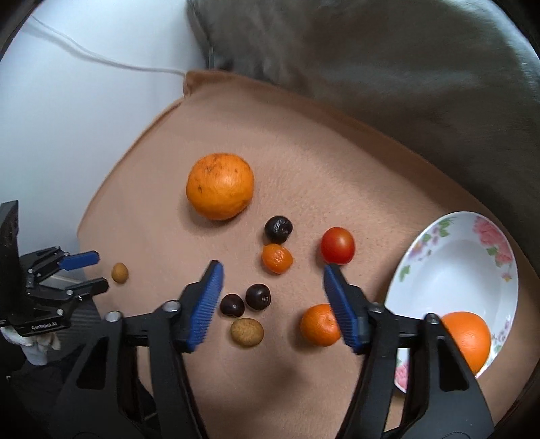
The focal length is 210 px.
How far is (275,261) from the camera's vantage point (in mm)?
173

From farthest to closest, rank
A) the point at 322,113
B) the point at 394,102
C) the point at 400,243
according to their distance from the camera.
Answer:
the point at 322,113, the point at 400,243, the point at 394,102

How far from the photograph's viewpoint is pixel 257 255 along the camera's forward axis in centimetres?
19.6

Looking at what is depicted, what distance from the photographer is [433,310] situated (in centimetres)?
12.9

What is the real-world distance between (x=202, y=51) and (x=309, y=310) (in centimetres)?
42.3

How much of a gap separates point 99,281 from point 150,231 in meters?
0.10

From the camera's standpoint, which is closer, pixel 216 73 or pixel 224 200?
pixel 224 200

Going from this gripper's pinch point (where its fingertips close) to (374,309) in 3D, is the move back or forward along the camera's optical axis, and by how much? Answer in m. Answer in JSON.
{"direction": "back", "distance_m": 0.060}

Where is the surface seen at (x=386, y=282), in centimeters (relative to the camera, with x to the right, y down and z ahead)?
(10.2, 6.1, 15.7)

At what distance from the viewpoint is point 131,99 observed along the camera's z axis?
0.25 meters

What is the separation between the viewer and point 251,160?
0.769ft

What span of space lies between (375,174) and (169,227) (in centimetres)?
24.1

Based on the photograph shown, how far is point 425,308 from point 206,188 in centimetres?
22.6

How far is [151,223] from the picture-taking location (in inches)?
9.44

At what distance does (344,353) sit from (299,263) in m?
0.09

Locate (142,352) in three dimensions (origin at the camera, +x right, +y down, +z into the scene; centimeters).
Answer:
(-16.9, 18.2, 18.9)

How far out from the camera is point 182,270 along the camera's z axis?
207mm

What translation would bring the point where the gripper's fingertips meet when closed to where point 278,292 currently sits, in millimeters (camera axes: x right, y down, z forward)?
(6, 35, 49)

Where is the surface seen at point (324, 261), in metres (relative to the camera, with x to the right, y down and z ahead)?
(0.048, 0.043, 0.178)

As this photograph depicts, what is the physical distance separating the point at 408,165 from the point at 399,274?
0.396ft

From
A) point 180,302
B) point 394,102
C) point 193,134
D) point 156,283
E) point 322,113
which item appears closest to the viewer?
point 180,302

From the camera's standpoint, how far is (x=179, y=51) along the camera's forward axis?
252 mm

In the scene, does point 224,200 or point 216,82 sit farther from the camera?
point 216,82

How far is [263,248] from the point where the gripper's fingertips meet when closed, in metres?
0.05

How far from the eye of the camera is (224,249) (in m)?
0.21

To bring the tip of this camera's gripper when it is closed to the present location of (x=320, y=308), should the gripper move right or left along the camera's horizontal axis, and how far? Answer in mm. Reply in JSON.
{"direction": "right", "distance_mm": 37}

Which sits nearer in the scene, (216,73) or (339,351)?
(339,351)
